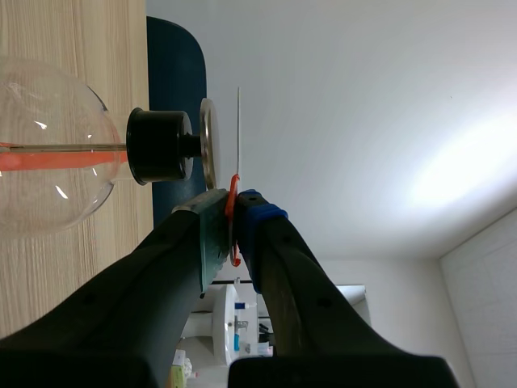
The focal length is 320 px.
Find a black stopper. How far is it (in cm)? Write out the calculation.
Pixel: (162, 145)
Edges: (127, 147), (200, 138)
Apparent size = √((200 - 127)² + (147 - 138)²) = 74 px
Real size ≈ 3.4 cm
Distance from the camera = focal length · real size / apparent size = 320 · 3.4 / 74 = 14.7 cm
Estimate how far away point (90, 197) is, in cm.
16.1
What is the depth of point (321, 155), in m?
1.41
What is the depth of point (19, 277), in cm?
23.7
